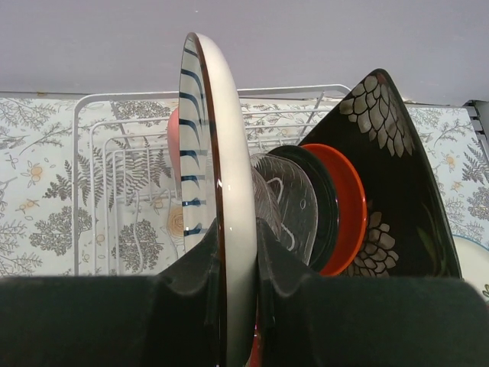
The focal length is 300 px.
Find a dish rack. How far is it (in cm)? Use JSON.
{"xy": [126, 154], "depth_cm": 40.3}
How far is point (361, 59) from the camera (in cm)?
43.8
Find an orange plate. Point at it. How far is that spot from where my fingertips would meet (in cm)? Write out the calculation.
Where the fingertips would meet: at (241, 225), depth ≈ 14.9 cm
Orange plate: at (352, 204), depth ≈ 28.4 cm
Ahead = object depth − fingertip depth = 28.4 − 14.9 = 13.5 cm
Right of the fingertips ≈ 10.4 cm
Down from the fingertips ≈ -0.2 cm
Total distance = √(ahead² + right² + down²) = √(13.5² + 10.4² + (-0.2)²) = 17.0 cm
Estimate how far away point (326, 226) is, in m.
0.274
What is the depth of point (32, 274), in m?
0.337
